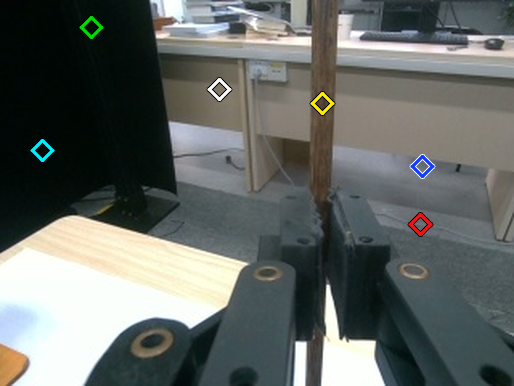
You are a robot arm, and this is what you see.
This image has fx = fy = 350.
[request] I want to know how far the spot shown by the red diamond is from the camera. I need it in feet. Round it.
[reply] 5
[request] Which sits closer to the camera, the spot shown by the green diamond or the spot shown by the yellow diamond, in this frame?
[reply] spot shown by the yellow diamond
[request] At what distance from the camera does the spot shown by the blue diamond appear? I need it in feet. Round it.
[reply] 7
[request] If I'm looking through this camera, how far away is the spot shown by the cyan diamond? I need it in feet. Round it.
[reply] 4
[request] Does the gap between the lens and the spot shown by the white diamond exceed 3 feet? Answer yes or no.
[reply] yes
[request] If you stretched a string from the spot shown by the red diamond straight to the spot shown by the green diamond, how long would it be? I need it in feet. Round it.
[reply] 5
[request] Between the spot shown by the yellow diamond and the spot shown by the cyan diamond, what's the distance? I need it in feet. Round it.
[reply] 5
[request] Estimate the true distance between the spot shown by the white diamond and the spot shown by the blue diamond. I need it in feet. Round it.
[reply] 4
